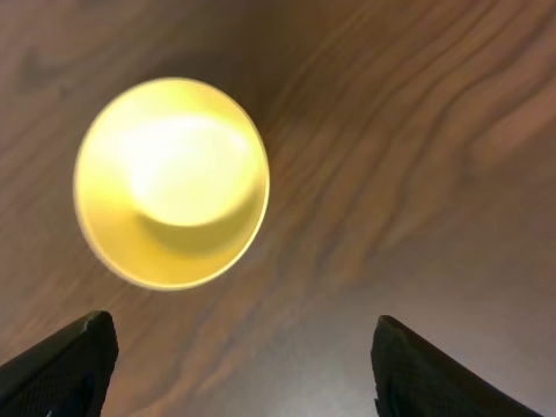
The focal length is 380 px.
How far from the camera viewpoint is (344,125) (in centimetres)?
23.4

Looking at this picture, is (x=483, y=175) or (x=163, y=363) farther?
(x=163, y=363)

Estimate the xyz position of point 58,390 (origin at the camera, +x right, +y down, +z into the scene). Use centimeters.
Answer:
(-3.7, 3.1, 5.9)

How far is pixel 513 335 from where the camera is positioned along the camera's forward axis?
0.217m

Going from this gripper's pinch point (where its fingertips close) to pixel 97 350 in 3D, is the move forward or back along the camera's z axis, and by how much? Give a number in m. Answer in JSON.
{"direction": "back", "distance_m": 0.019}

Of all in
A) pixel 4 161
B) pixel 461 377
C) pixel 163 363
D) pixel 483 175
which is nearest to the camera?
pixel 461 377

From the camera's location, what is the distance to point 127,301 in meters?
0.257

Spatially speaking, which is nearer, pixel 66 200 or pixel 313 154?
pixel 313 154

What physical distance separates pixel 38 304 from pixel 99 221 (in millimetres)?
111

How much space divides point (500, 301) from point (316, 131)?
14.0 centimetres

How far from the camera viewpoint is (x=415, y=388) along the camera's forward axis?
83 millimetres

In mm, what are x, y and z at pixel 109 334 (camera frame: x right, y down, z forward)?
(-39, 29, 83)

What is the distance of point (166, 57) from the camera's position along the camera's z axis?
0.254m

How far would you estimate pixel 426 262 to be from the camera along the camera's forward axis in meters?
0.225

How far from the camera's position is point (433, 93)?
0.740ft

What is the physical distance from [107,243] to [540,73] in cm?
26.1

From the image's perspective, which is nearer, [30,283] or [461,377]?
[461,377]

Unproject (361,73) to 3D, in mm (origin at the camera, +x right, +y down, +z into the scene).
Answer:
(50, -81, 232)

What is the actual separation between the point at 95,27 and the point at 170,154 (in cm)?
11.7

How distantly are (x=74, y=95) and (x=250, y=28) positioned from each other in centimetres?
14.0

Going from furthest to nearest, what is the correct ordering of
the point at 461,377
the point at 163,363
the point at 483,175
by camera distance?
1. the point at 163,363
2. the point at 483,175
3. the point at 461,377

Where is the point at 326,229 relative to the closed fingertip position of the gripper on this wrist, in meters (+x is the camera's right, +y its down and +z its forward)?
(0.039, -0.021, 0.141)

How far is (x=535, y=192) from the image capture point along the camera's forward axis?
217mm

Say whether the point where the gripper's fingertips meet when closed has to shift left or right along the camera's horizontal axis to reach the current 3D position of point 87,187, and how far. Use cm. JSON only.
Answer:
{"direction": "left", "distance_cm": 10.6}

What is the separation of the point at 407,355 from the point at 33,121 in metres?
0.304

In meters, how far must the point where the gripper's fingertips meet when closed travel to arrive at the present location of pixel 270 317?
0.150

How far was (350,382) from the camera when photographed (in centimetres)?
23.0
